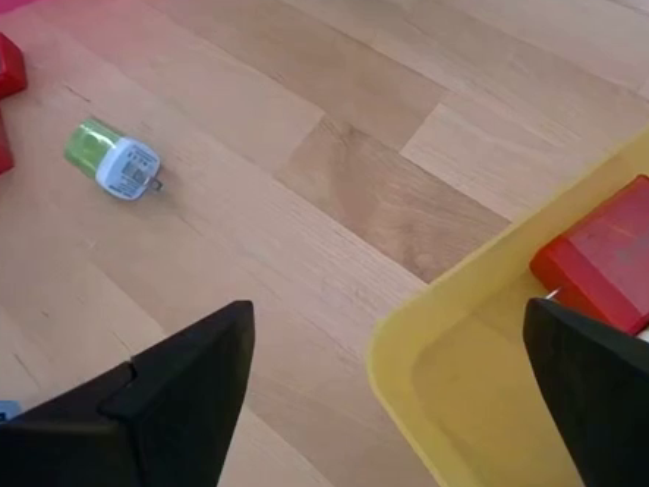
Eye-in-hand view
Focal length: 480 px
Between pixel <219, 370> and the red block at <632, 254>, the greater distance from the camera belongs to the red block at <632, 254>.
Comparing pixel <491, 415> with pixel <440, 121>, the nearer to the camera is pixel <491, 415>.
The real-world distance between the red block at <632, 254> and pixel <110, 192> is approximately 24.1 cm.
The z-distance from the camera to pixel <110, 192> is 25.0 cm.
